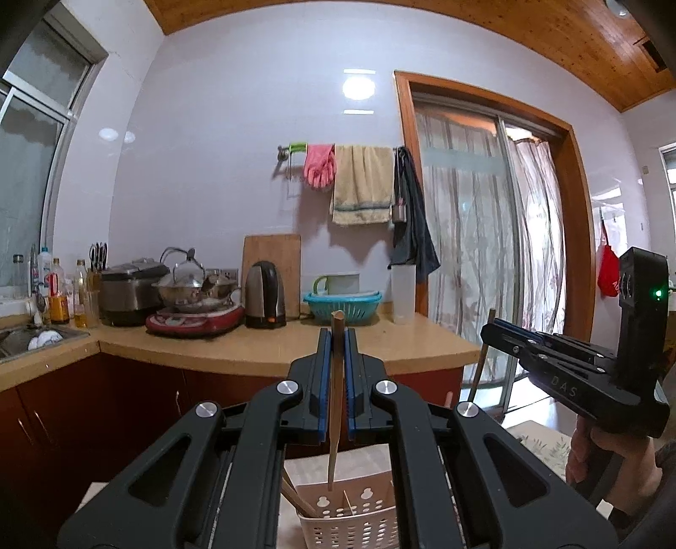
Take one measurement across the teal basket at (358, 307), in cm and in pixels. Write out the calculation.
True size ~ 23.1 cm
Edge pixels: (310, 308), (376, 307)
Apparent size = sqrt((376 - 310)**2 + (308 - 307)**2) = 66 px
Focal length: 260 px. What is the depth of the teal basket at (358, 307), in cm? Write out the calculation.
Distance = focal length * true size / apparent size = 260 * 23.1 / 66 = 91.0 cm
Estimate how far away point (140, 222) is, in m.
1.092
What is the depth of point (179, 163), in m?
1.097
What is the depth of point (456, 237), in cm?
134.3
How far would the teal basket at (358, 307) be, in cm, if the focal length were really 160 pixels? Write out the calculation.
Distance = focal length * true size / apparent size = 160 * 23.1 / 66 = 56.0 cm
